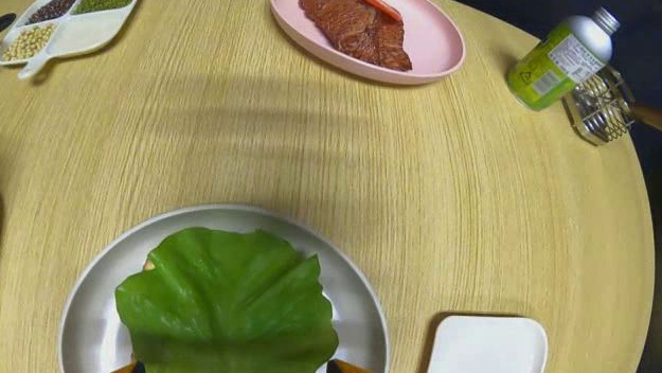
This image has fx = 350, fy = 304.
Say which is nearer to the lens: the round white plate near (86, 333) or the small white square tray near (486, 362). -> The round white plate.
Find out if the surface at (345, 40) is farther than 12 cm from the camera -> Yep.
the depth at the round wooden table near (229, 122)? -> 25.9 cm.
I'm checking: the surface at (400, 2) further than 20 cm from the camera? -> Yep.
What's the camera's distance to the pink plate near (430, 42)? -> 35.6 cm.
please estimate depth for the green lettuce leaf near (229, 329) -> 17.3 cm.
